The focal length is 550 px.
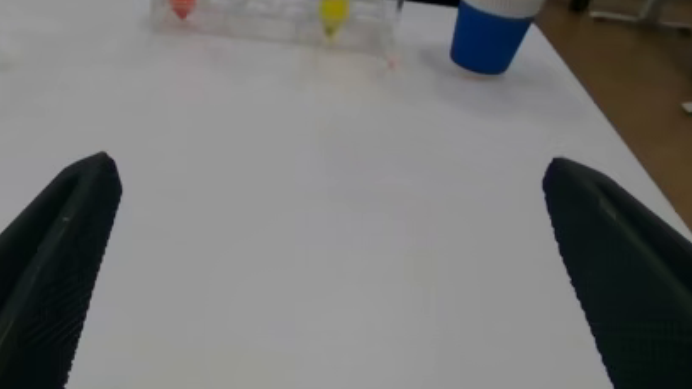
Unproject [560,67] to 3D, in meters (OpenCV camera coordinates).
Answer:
(0.224, -0.134, 0.603)

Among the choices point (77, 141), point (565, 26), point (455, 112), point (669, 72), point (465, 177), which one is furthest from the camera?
point (565, 26)

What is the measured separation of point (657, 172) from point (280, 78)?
176.4cm

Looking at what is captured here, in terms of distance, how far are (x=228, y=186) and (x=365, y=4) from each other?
33.6 cm

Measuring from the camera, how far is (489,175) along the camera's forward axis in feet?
1.413

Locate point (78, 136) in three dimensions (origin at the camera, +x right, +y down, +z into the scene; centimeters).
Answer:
(-19.4, -4.2, 38.2)

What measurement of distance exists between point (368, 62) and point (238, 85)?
0.140 metres

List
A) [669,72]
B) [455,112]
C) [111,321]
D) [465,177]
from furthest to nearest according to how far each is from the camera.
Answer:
[669,72] > [455,112] > [465,177] > [111,321]

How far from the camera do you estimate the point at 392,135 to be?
1.479 ft

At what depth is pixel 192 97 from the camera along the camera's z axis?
445 millimetres

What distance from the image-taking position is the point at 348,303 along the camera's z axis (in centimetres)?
31.1

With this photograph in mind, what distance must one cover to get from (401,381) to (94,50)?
396 millimetres

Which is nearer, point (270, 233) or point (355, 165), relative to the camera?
point (270, 233)

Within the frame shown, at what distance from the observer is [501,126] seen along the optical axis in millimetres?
491

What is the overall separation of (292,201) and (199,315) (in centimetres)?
11.1

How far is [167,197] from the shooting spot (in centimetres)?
35.0

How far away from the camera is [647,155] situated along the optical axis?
6.450ft

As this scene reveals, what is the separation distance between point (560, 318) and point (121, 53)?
1.354ft

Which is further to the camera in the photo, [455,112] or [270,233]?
[455,112]

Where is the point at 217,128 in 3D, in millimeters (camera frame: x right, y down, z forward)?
(-99, -51, 419)

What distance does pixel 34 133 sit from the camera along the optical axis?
0.375 metres

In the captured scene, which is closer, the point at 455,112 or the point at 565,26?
the point at 455,112

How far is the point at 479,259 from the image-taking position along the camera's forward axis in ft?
1.176
